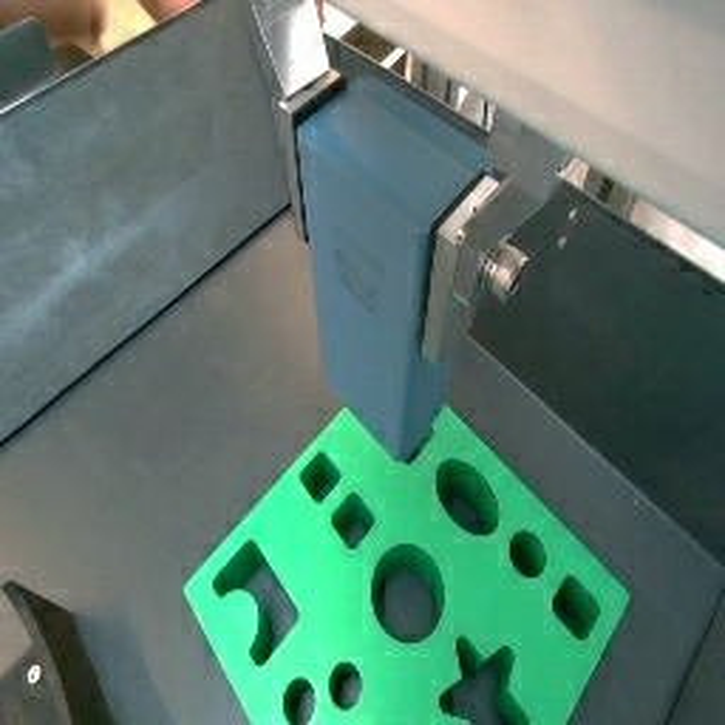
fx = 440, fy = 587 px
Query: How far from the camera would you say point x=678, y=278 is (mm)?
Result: 295
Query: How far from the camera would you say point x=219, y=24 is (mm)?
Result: 542
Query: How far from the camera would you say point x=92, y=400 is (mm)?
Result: 466
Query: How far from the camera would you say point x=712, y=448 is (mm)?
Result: 323
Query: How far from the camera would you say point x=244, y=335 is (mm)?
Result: 492
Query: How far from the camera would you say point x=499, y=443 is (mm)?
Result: 415
